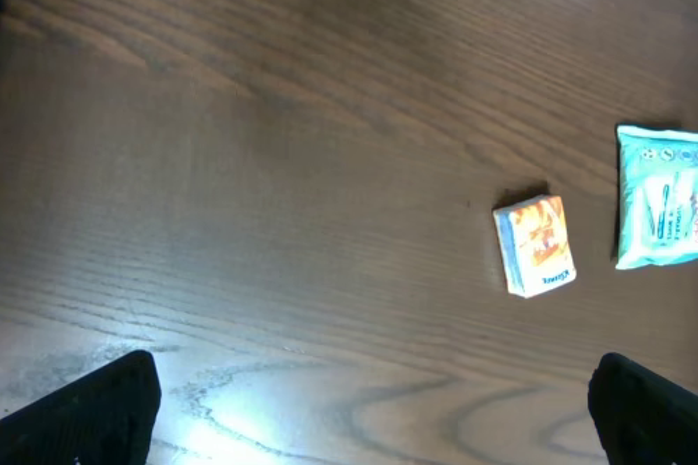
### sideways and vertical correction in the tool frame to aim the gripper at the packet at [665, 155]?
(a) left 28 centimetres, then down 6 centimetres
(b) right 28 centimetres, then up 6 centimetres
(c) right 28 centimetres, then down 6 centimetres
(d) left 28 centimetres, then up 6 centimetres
(c) right 28 centimetres, then down 6 centimetres

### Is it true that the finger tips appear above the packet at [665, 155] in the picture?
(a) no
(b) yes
(a) no

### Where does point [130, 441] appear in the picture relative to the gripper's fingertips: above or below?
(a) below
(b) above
(a) below

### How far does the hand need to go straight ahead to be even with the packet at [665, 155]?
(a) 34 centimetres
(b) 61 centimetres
(a) 34 centimetres

